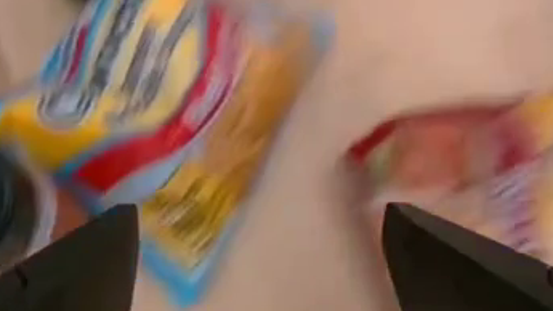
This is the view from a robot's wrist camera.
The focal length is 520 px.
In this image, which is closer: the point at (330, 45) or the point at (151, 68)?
point at (151, 68)

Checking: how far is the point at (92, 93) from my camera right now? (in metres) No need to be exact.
0.20

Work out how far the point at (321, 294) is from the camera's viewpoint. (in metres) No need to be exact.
0.23

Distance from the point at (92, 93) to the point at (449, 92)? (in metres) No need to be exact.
0.17

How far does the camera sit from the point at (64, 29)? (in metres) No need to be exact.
0.25

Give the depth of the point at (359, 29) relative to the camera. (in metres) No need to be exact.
0.26

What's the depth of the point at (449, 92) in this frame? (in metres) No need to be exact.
0.26

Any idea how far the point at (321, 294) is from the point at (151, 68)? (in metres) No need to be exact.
0.12

